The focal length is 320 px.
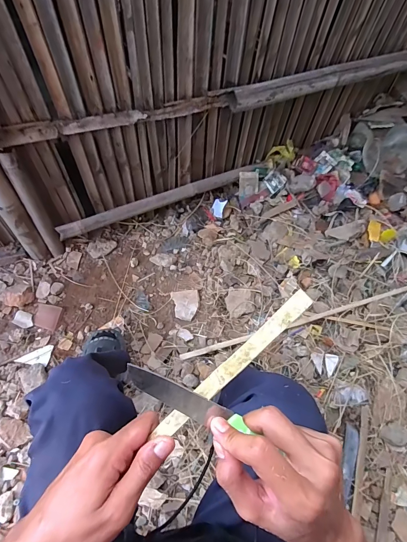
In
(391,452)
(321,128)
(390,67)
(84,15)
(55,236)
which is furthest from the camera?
(321,128)

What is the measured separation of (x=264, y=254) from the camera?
3.985 ft

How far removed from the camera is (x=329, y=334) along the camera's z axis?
41.87 inches

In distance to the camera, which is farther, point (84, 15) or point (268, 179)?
point (268, 179)

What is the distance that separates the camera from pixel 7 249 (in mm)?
1133

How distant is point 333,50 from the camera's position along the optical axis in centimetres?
117.2

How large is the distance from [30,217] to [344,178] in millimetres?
1200

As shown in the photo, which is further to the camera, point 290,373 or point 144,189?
point 144,189

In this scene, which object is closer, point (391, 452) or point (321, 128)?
point (391, 452)

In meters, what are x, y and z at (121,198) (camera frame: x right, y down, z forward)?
(-0.295, -0.249, 1.165)

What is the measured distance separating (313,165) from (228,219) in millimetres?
425

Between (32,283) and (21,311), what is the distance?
0.11 m

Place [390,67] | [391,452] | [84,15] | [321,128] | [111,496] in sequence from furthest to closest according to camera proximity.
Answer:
1. [321,128]
2. [390,67]
3. [391,452]
4. [84,15]
5. [111,496]

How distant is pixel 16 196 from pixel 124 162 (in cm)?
34.7

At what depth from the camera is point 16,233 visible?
103.7 centimetres

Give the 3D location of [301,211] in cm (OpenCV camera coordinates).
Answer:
(37.5, -21.8, 130.1)

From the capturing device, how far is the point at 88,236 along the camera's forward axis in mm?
1217

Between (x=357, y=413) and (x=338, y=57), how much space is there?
3.834 feet

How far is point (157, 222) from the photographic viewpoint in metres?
1.29

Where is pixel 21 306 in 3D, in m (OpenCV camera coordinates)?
(-0.627, 0.126, 1.045)

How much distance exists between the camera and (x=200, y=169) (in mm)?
1266

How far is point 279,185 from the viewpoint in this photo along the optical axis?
53.09 inches

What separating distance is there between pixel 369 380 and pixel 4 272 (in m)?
1.32
